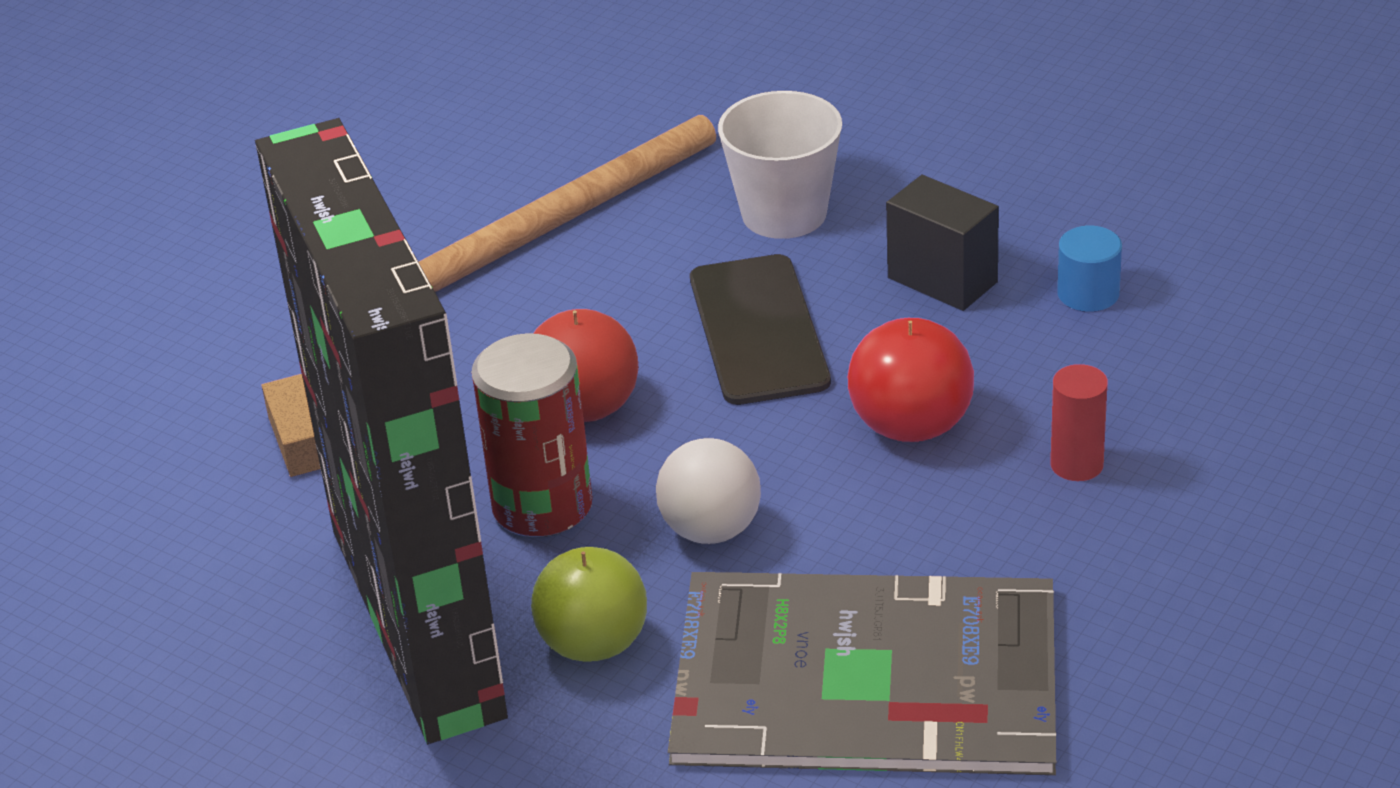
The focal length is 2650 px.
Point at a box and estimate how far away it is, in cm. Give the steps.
Position in the image: (386, 425)
Edges: (329, 120), (452, 736)
Span in pixels = √((452 - 329)² + (736 - 120)²) = 628 px
Physical span ≈ 37.0 cm
Distance from the camera = focal length × physical span / span in pixels = 2650 × 37.0 / 628 = 156.1 cm
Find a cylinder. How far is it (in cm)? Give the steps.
Position in the image: (1078, 422)
Edges: (1075, 480), (1081, 364)
Span in pixels = √((1081 - 1075)² + (480 - 364)²) = 116 px
Physical span ≈ 7.8 cm
Distance from the camera = focal length × physical span / span in pixels = 2650 × 7.8 / 116 = 178.2 cm
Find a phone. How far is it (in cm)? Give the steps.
Position in the image: (759, 329)
Edges: (708, 343), (809, 314)
Span in pixels = √((809 - 708)² + (343 - 314)²) = 105 px
Physical span ≈ 7.5 cm
Distance from the camera = focal length × physical span / span in pixels = 2650 × 7.5 / 105 = 189.3 cm
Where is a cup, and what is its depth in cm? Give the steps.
Position in the image: (781, 160)
Edges: (761, 234), (786, 91)
Span in pixels = √((786 - 761)² + (234 - 91)²) = 145 px
Physical span ≈ 10.9 cm
Distance from the camera = focal length × physical span / span in pixels = 2650 × 10.9 / 145 = 199.2 cm
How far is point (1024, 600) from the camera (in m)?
1.624
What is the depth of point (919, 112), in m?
2.062
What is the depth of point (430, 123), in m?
2.092
